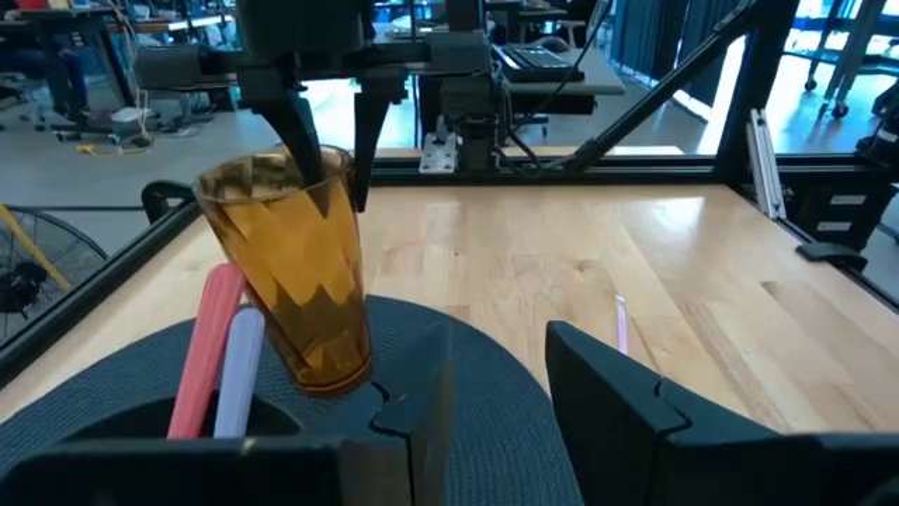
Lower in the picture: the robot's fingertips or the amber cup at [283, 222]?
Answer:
The robot's fingertips
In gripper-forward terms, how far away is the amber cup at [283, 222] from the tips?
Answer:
14.0 cm
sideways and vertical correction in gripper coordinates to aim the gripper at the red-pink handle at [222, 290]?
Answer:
Left: 13.2 cm and down: 4.2 cm
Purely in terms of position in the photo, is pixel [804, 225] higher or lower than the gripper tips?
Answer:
Higher
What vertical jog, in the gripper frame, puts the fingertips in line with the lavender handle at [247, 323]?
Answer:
Down: 5.5 cm
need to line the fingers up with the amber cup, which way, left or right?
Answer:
Left
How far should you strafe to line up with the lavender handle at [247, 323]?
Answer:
Left: 11.5 cm
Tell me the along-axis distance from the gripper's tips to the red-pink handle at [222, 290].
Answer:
12.2 cm
